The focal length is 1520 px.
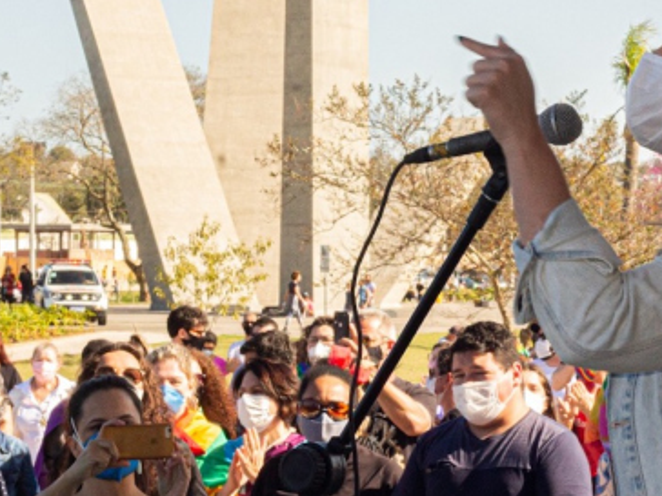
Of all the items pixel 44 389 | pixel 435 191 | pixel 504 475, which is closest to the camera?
pixel 504 475

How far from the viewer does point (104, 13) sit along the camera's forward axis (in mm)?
41640

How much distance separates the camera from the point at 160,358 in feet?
28.5

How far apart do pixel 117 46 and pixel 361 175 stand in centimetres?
1583

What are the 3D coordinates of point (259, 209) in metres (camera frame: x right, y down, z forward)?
(-2.62, -1.40, 56.18)

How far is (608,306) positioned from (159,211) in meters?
41.1

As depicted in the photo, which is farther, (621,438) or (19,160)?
(19,160)

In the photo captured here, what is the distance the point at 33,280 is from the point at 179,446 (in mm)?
51657

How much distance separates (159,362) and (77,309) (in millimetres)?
33669

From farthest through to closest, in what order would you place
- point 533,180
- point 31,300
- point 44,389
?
point 31,300, point 44,389, point 533,180

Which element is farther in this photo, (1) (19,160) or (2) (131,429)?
(1) (19,160)

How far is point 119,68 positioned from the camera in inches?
1645

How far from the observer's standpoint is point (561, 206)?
7.13 feet

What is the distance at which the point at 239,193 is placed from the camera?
56759mm

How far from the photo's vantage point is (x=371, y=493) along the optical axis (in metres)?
6.35

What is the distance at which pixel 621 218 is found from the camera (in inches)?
964

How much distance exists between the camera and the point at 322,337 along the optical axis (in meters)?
11.0

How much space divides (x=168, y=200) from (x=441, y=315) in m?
8.27

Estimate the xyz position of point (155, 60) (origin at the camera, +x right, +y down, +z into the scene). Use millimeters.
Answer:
(-4795, -5137, 42350)

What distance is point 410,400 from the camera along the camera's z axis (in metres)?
7.59

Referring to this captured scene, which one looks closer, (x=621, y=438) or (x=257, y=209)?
(x=621, y=438)

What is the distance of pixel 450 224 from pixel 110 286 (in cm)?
5419

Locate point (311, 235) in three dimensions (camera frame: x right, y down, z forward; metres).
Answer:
(-0.47, -0.31, 37.62)
